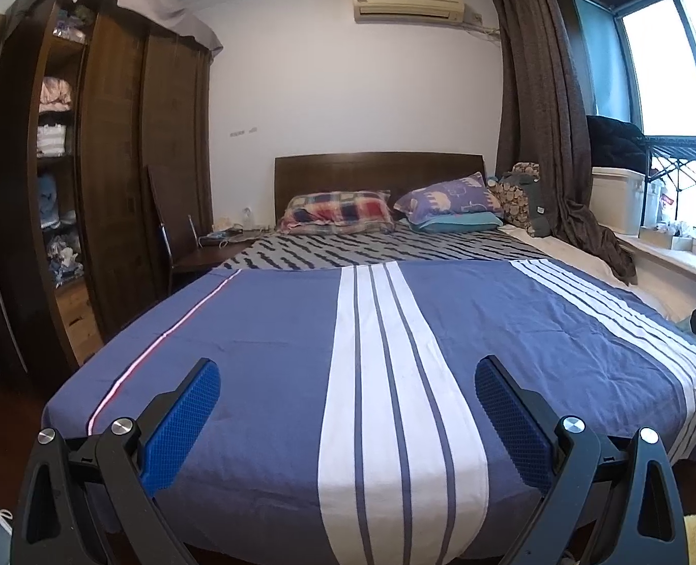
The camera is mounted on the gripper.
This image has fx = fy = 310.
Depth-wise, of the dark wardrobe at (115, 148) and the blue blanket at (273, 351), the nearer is the blue blanket.
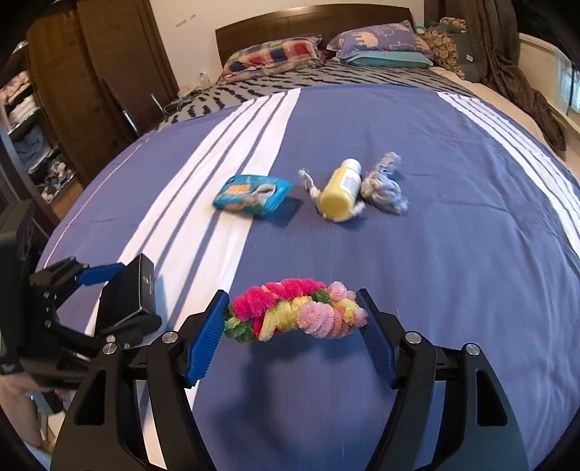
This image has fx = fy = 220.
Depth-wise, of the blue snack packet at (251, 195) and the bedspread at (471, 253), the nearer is the bedspread.
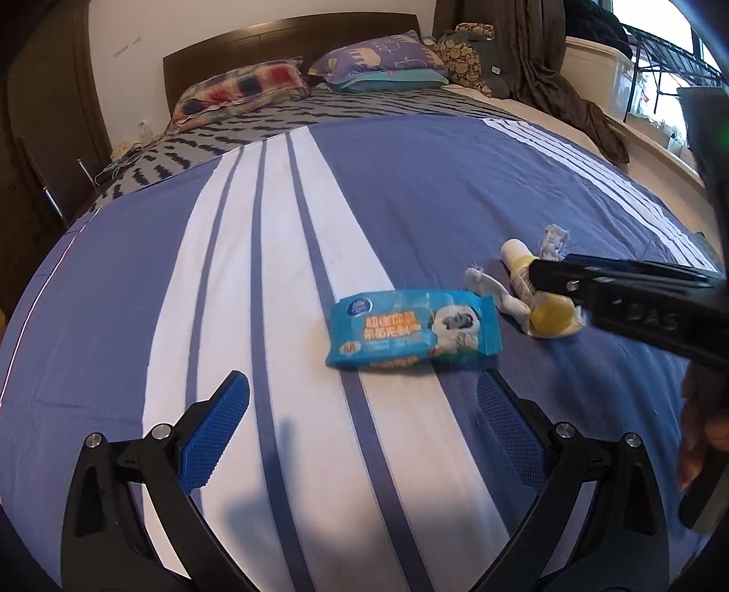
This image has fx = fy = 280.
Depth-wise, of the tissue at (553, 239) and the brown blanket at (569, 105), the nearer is the tissue.
